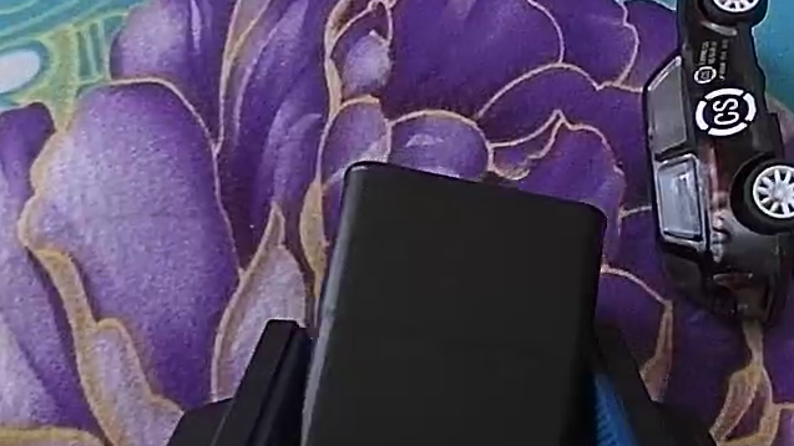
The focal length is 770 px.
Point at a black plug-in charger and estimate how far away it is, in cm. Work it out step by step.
Position in the image: (443, 416)
Edge pixels: (310, 378), (585, 416)
Apparent size = √((585 - 310)² + (416 - 378)²) = 278 px
Real size ≈ 3.8 cm
Distance from the camera = focal length · real size / apparent size = 770 · 3.8 / 278 = 10.5 cm
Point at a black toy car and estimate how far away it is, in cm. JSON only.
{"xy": [733, 208], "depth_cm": 12.0}
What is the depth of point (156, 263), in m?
0.132
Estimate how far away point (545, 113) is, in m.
0.159
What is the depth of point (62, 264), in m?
0.129
